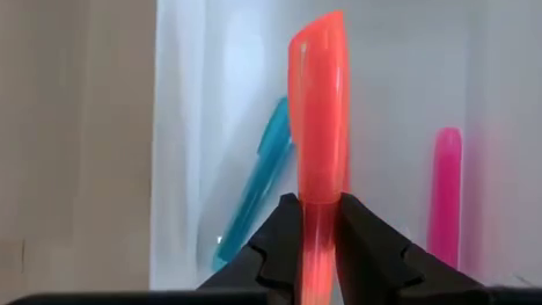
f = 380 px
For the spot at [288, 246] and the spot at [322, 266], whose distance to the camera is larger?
spot at [322, 266]

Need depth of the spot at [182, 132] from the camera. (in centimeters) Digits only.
16.8

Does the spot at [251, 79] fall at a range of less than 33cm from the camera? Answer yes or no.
Yes.

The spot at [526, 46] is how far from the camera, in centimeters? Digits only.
14.1

